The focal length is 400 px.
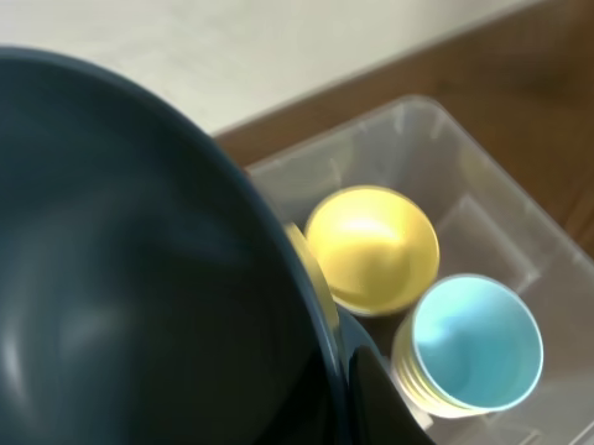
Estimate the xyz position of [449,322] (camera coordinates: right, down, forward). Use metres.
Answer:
(0.114, 0.075, 0.291)

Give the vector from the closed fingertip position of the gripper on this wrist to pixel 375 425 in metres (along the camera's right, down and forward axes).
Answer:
(0.004, -0.003, -0.036)

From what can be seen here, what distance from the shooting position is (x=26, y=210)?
0.524 ft

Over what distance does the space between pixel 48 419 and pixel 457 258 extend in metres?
0.328

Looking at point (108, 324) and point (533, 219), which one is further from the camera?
point (533, 219)

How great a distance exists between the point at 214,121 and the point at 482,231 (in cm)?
32.0

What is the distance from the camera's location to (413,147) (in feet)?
1.229

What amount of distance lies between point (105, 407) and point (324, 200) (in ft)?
0.833

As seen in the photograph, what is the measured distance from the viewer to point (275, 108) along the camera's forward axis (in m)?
0.524

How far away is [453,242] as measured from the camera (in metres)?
0.370

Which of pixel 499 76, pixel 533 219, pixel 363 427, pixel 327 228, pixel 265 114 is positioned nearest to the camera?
pixel 363 427

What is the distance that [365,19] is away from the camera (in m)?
0.473

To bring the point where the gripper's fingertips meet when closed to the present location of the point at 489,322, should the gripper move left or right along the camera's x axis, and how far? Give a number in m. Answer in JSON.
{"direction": "right", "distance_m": 0.122}

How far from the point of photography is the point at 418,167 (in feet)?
1.256

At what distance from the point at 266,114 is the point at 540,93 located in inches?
15.20

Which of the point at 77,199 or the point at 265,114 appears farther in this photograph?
the point at 265,114

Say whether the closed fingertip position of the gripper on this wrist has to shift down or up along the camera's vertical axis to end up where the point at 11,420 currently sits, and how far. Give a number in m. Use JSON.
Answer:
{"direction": "down", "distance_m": 0.037}

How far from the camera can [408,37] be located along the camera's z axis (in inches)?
21.52

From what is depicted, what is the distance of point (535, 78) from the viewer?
1.813ft

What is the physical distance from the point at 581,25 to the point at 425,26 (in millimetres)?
297

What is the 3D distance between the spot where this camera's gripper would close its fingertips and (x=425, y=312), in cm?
18.7

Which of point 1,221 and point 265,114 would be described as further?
point 265,114

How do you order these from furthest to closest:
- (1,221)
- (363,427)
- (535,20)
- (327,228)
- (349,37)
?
(535,20), (349,37), (327,228), (1,221), (363,427)

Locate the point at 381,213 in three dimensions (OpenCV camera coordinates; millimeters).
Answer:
(80, -9, 373)

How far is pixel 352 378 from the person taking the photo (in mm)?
76

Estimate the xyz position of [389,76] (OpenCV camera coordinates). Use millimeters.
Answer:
(130, -206, 555)

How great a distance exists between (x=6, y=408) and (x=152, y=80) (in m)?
0.314
